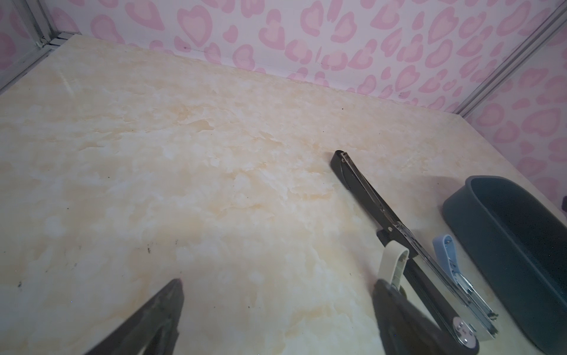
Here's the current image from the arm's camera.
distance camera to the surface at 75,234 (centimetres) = 20.0
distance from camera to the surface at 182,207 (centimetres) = 24.6
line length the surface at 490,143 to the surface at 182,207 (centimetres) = 93.9
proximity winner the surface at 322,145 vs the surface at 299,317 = surface at 299,317
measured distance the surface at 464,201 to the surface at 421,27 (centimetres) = 45.2
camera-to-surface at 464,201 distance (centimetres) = 31.8
